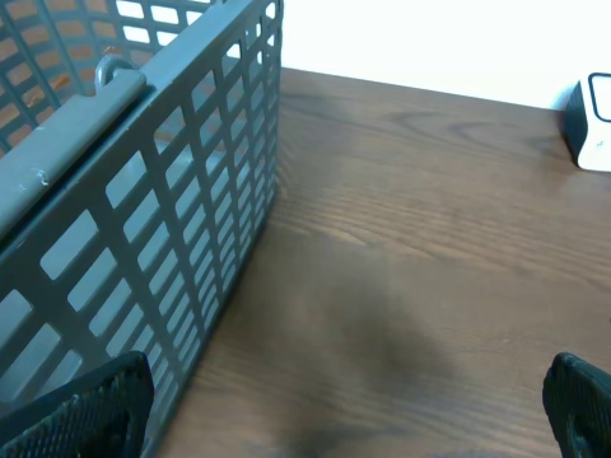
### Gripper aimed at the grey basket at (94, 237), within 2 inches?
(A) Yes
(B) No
(B)

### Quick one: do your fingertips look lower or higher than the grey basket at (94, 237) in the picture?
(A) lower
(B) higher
(A)

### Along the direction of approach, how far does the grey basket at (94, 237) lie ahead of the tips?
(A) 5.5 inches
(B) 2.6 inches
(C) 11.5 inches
(B)

